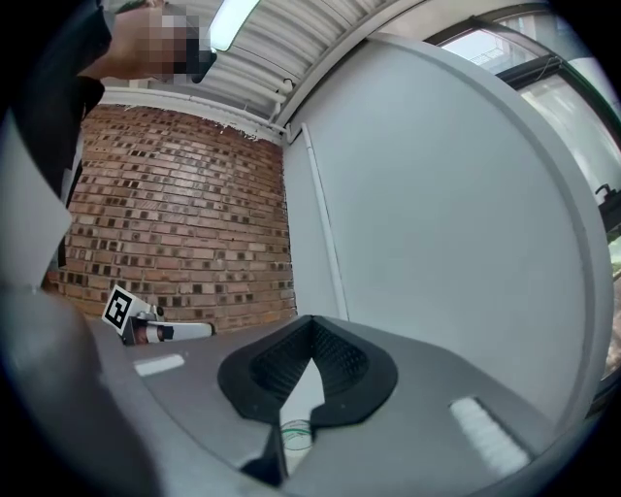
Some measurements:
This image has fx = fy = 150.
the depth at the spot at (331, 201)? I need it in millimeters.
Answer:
746
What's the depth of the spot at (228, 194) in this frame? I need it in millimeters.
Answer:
840
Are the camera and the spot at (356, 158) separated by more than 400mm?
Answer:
Yes
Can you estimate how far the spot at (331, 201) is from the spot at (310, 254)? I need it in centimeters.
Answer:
31.7
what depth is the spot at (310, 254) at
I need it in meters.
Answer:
0.835
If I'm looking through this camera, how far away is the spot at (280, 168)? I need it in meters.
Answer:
1.219
